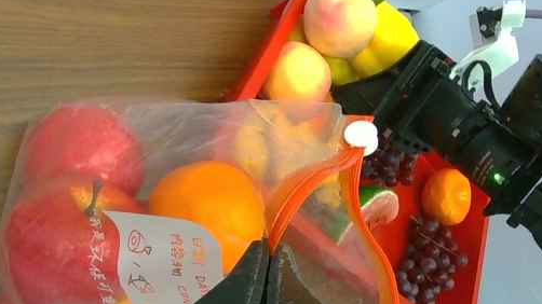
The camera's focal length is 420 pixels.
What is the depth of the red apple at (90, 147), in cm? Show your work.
Physical size ≈ 7.4 cm
Endpoints: (26, 140), (142, 153)
Size in the image = √((142 - 26)² + (153 - 140)²) = 117 px
Depth = focal length × physical size / size in the image = 420 × 7.4 / 117 = 26.6 cm
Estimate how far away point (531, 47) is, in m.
0.651
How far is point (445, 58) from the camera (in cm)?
39.1
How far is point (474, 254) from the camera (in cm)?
59.2
